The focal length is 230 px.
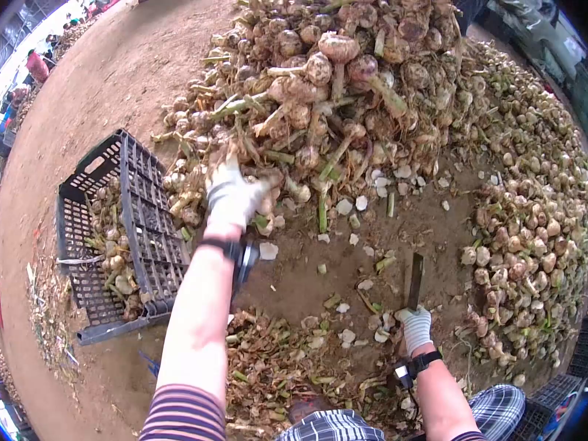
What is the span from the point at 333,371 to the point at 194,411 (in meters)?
0.404

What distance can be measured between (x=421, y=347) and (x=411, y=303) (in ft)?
0.378

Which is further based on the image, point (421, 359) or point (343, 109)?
point (343, 109)

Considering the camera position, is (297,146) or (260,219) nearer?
(297,146)

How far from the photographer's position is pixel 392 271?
1.617 feet

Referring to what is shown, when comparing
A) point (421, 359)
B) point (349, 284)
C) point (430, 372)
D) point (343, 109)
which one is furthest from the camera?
point (349, 284)

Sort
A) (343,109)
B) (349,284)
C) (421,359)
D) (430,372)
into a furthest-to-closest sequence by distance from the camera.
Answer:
(349,284), (343,109), (421,359), (430,372)

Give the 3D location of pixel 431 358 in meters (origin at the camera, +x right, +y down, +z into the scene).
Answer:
(0.271, 0.264, 0.320)

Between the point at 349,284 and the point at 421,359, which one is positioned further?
the point at 349,284

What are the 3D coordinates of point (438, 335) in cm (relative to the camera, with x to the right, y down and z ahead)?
(38.0, 29.4, 44.5)

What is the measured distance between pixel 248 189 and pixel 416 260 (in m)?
0.381

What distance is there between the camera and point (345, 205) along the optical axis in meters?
0.514

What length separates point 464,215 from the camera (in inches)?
19.96

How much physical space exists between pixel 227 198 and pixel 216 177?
2.23 inches

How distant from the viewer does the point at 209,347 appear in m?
0.236

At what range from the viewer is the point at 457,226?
50.1cm

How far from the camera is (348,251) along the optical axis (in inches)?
20.03

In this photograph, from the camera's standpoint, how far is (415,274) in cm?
44.4

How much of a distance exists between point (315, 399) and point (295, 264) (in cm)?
34.5

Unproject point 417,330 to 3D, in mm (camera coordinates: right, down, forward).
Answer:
(261, 227, 384)

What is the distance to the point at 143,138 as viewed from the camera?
62.9cm

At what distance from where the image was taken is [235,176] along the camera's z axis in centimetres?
35.6

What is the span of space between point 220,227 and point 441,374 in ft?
1.521
